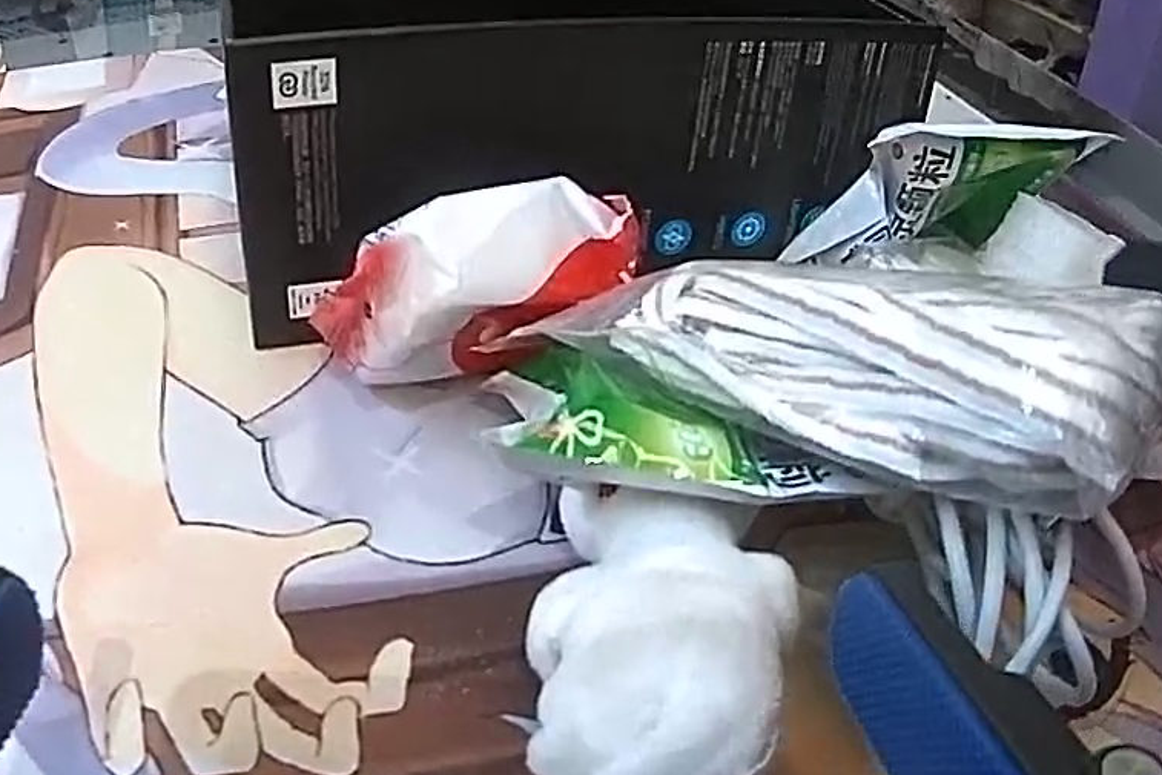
Which side of the red-and-white packet at x=441, y=292, right or left in the image, would need padding to protect it from a sideways knock against the pale plush toy at x=654, y=645?
Right
Does moving the pale plush toy at x=654, y=645 a short way to the right in the image take it farther from the red-and-white packet at x=441, y=292?
Yes
Reading the photo row by row from the top, which of the red-and-white packet at x=441, y=292 or the pale plush toy at x=654, y=645 would you reach first?
The red-and-white packet
Trimming the image from the bottom edge upward, which of the pale plush toy at x=654, y=645 or the red-and-white packet at x=441, y=292 stays visible longer?
The red-and-white packet
